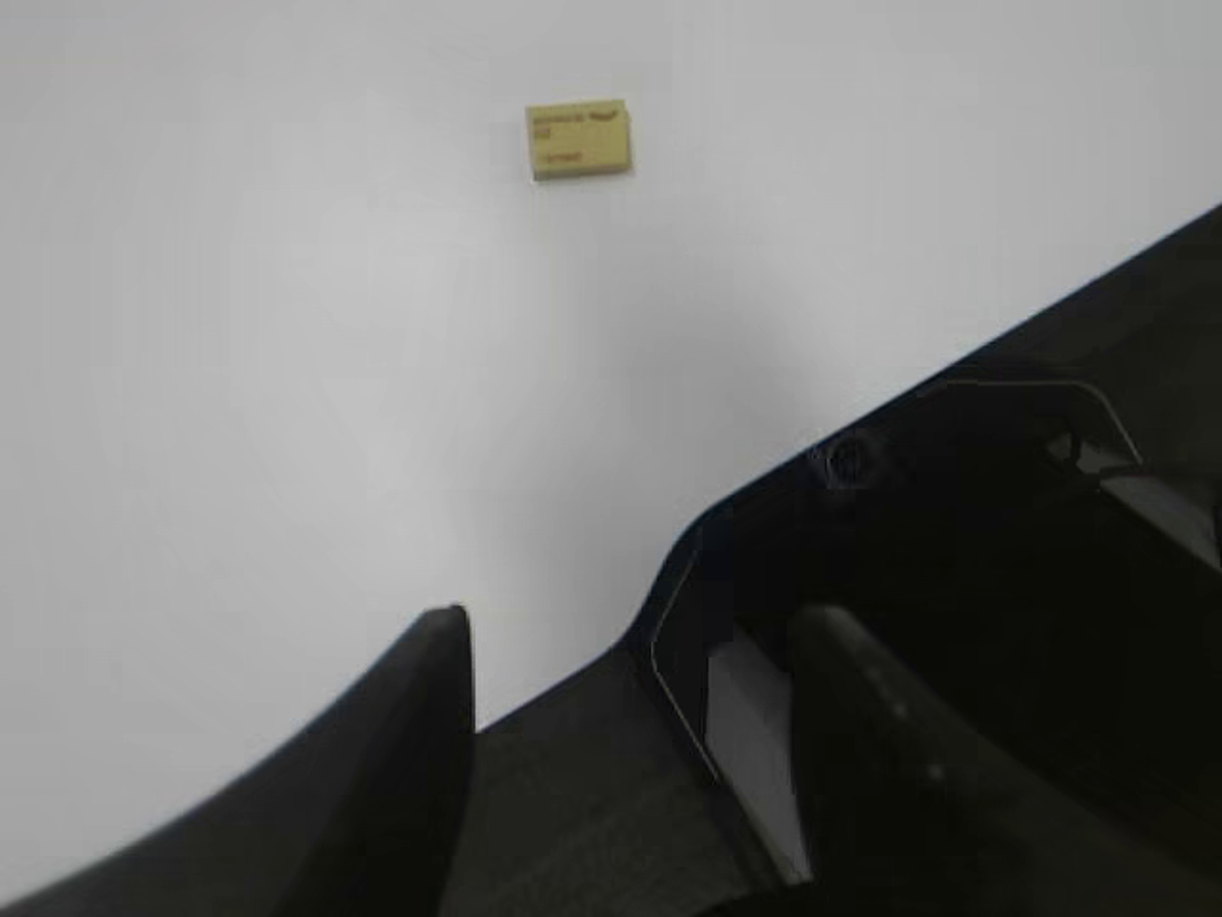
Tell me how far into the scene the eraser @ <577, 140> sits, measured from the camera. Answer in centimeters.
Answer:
The distance between the lens and the eraser @ <577, 140> is 30.0 centimeters.
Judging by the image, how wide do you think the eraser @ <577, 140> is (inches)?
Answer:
The eraser @ <577, 140> is approximately 0.9 inches in width.
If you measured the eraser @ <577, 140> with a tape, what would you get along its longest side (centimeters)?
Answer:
The longest side of the eraser @ <577, 140> is approximately 3.3 centimeters.
